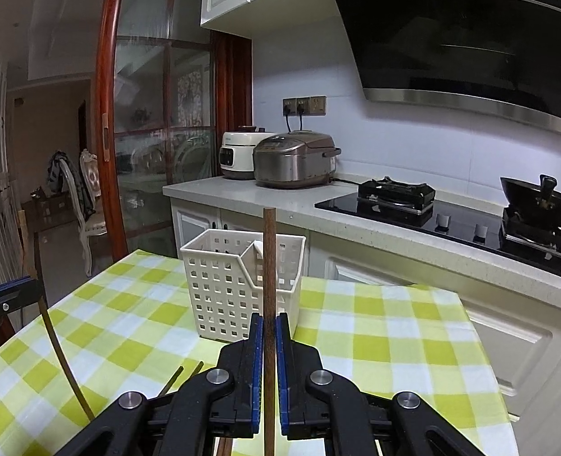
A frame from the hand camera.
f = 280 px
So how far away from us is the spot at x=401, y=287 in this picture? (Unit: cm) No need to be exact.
around 53 centimetres
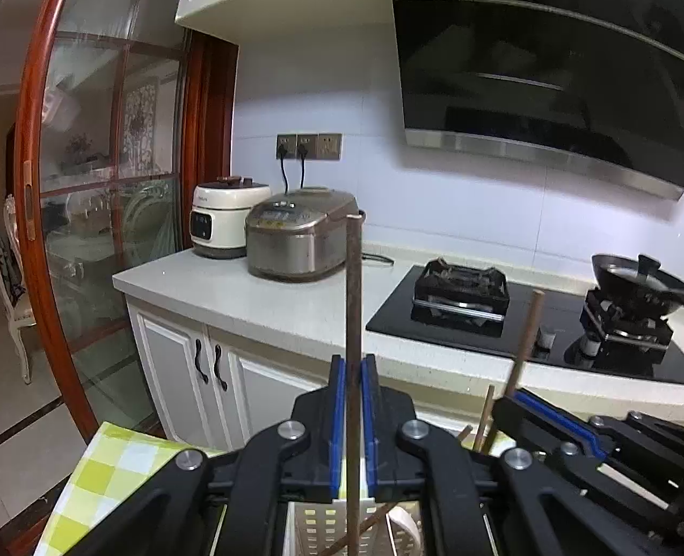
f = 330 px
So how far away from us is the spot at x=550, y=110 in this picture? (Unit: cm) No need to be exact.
around 64 centimetres
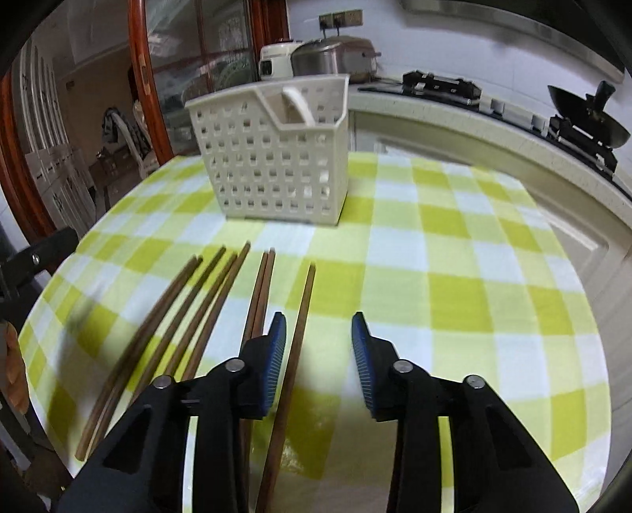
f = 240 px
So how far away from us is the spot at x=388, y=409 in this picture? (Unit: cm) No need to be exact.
around 6 centimetres
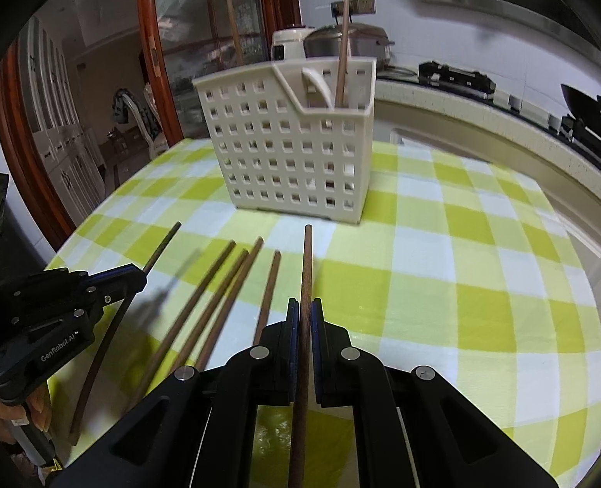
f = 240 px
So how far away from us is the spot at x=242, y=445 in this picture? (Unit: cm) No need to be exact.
around 4 centimetres
